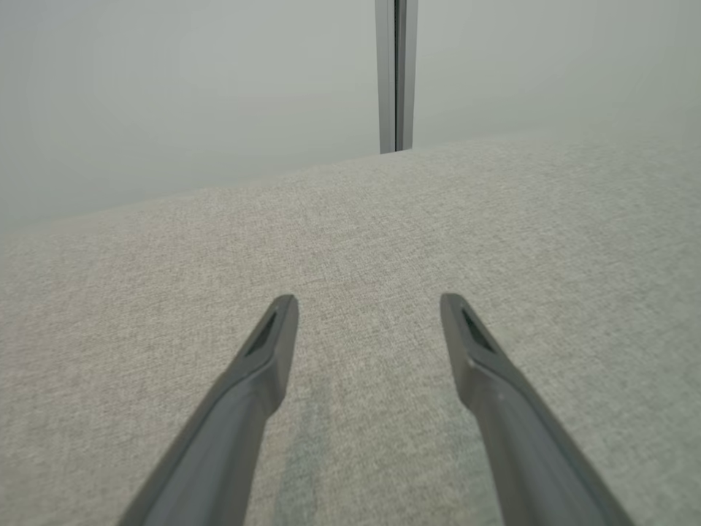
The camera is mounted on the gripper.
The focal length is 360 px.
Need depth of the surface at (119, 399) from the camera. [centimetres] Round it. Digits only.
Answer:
13
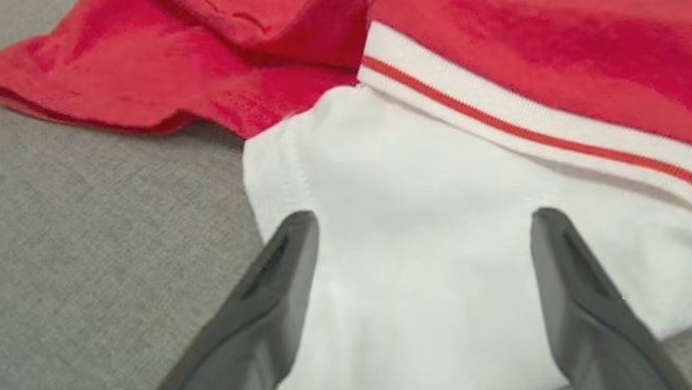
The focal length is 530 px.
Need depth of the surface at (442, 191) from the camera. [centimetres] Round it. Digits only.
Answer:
14
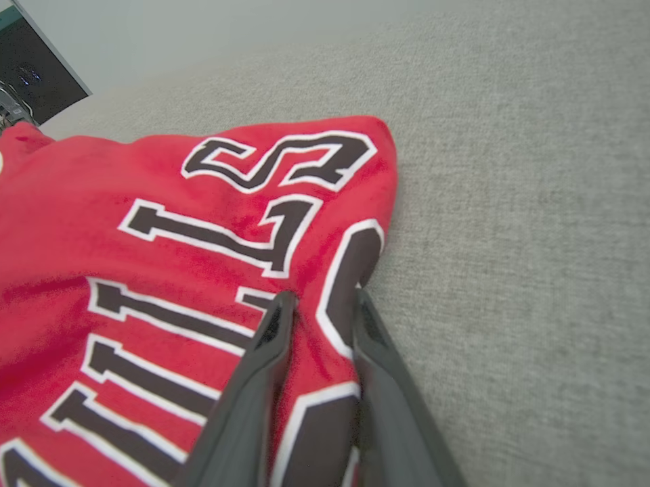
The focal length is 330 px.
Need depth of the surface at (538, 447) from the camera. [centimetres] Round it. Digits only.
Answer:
7
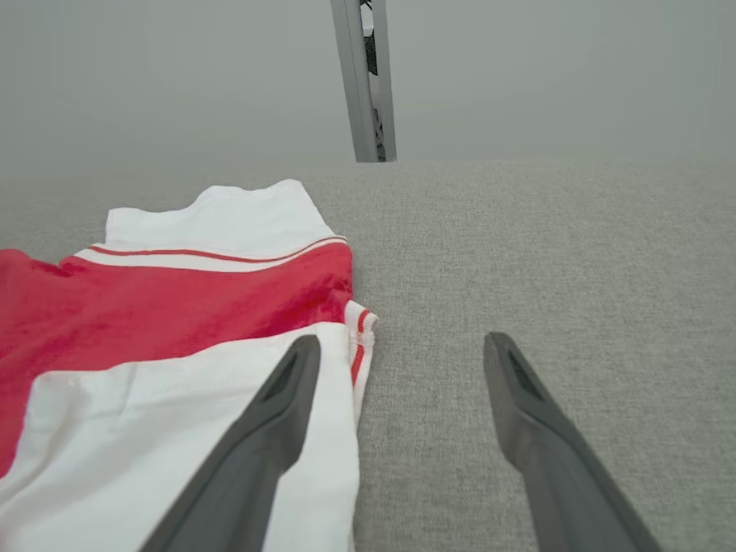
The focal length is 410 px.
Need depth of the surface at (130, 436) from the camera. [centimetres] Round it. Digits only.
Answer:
14
